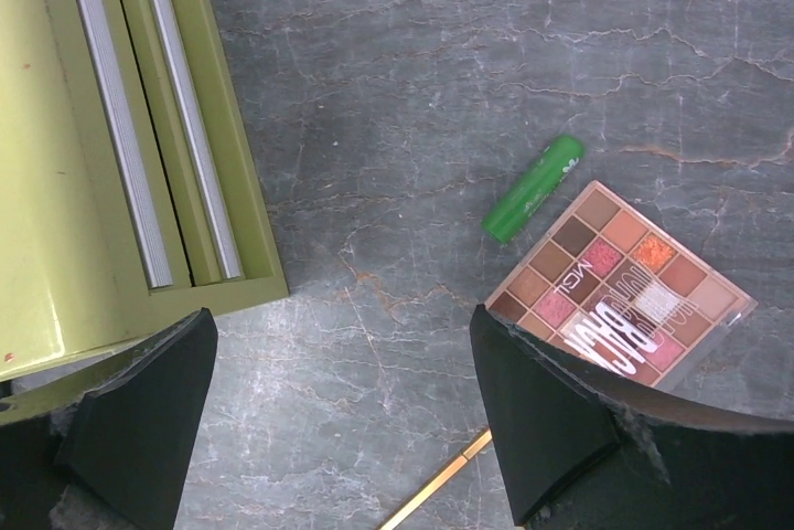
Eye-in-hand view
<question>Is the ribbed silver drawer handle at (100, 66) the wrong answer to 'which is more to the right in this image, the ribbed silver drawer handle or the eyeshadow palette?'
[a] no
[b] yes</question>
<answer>b</answer>
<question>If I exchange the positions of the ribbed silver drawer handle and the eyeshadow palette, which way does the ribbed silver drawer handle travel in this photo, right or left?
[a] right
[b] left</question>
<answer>a</answer>
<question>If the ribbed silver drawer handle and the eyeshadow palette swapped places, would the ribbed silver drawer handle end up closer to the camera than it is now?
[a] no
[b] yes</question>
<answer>a</answer>
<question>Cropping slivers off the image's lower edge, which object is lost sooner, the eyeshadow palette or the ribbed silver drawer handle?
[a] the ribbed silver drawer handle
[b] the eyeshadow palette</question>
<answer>b</answer>
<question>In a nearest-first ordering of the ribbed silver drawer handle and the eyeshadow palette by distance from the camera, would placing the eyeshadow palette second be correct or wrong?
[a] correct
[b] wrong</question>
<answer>a</answer>
